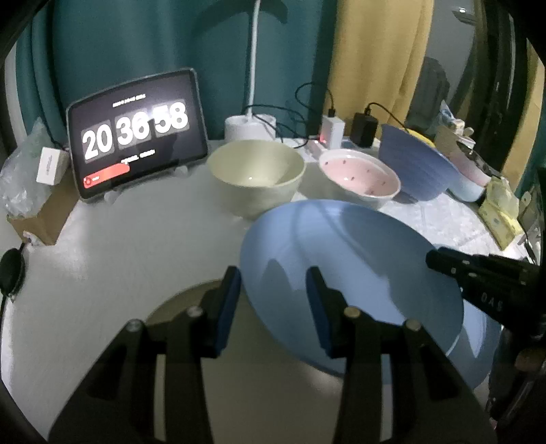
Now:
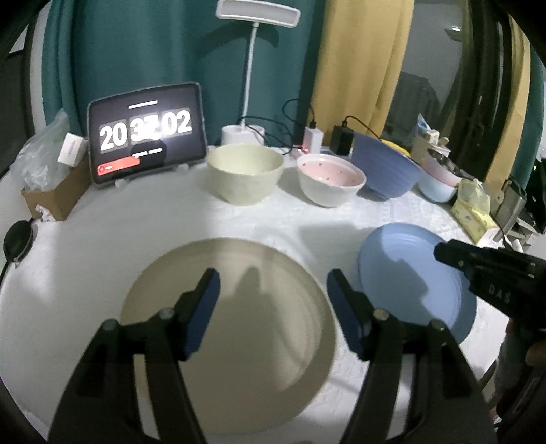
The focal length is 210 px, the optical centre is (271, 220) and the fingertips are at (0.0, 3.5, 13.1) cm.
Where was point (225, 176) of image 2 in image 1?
[233, 189]
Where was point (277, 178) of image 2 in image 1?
[298, 187]
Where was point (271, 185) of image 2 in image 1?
[289, 195]
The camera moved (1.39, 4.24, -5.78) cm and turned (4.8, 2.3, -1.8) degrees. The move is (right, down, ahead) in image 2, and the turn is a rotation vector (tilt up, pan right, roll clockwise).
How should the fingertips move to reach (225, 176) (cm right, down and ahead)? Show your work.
Match in image 1: (233, 189)
Lens distortion: small
Corrected for the turn = (233, 189) rotated by (-4.8, -2.3, 1.8) degrees = (225, 205)
Disparity in y = 205 − 176 = 29 px
Pixels from centre = 205 − 220 = -15 px
Depth = (focal length × move down − pixels from centre × move ahead) ÷ disparity = (210 × 4.24 − (-15) × (-5.78)) ÷ 29 = (890.4 − 86.7) ÷ 29 = 803.7 ÷ 29 = 27.7 cm
Right of the camera ≈ -6.3 cm
Down from the camera ≈ -6.0 cm
Offset = (right, down, depth) − fingertips = (-6.3, -6.0, 27.7) − (0.0, 3.5, 13.1) = (-6.3, -9.5, 14.6) cm
Is that point where the fingertips would close? no
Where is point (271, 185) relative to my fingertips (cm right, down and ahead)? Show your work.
Match in image 1: (289, 195)
Lens distortion: small
Corrected for the turn = (289, 195) rotated by (-4.8, -2.3, 1.8) degrees = (281, 213)
Disparity in y = 213 − 185 = 28 px
Pixels from centre = 213 − 220 = -7 px
Depth = (focal length × move down − pixels from centre × move ahead) ÷ disparity = (210 × 4.24 − (-7) × (-5.78)) ÷ 28 = (890.4 − 40.46) ÷ 28 = 849.94 ÷ 28 = 30.4 cm
Right of the camera = (x − centre x) × depth ÷ focal length = (271 − 271) × 30.4 ÷ 210 = 0.0 cm
Down from the camera = (y − centre y) × depth ÷ focal length = (185 − 220) × 30.4 ÷ 210 = -5.1 cm
Offset = (right, down, depth) − fingertips = (0.0, -5.1, 30.4) − (0.0, 3.5, 13.1) = (0.0, -8.6, 17.3) cm
Is that point where the fingertips would close? no
